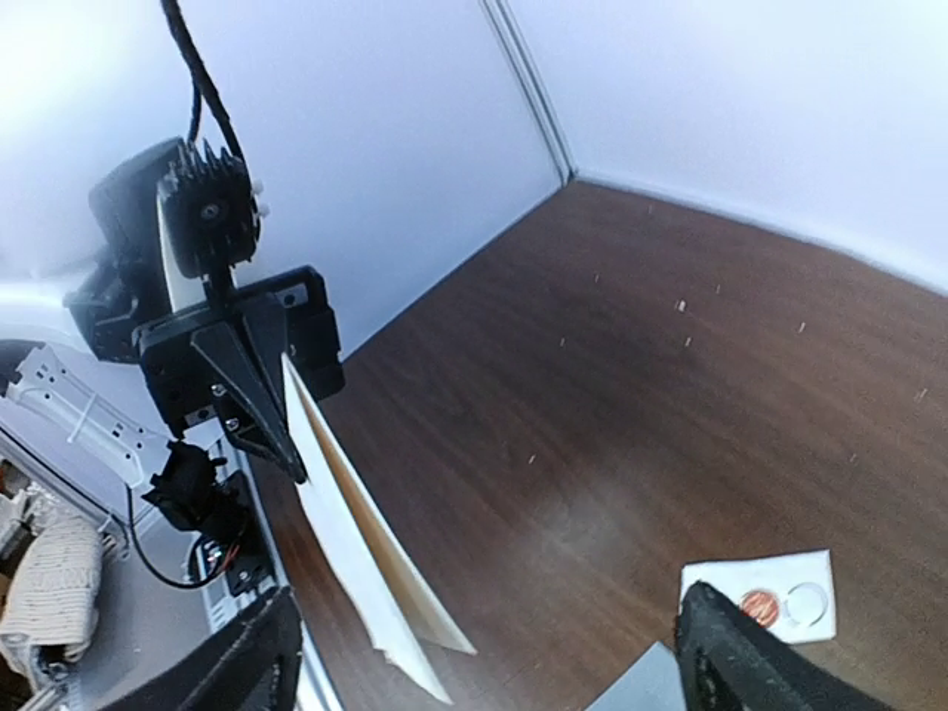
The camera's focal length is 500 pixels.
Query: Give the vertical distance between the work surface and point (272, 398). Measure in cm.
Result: 29.0
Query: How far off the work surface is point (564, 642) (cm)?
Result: 0.0
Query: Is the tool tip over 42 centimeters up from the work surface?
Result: no
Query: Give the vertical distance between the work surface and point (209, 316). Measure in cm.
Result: 31.8
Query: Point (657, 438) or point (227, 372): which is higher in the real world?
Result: point (227, 372)
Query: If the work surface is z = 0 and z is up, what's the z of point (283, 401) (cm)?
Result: 28.8
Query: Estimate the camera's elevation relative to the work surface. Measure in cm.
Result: 38.8
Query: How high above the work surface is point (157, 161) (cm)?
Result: 38.8
